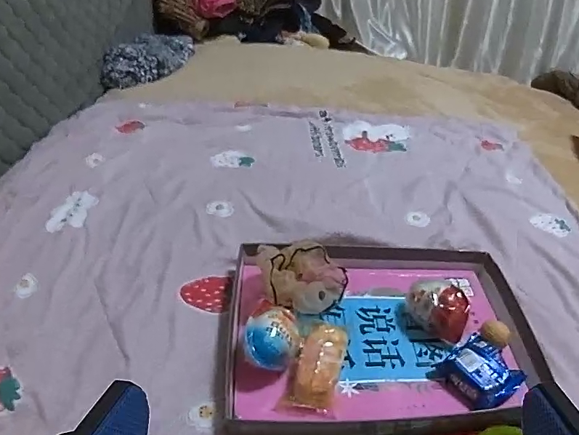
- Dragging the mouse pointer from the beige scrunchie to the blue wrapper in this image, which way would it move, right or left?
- Right.
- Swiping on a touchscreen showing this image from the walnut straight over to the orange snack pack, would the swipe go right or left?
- Left.
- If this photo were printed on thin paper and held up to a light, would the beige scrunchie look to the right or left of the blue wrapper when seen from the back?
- Right.
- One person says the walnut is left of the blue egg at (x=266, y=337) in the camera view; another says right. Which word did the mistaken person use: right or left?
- Left.
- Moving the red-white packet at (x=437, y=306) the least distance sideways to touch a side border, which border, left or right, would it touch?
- Right.
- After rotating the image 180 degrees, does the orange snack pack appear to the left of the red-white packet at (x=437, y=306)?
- No.
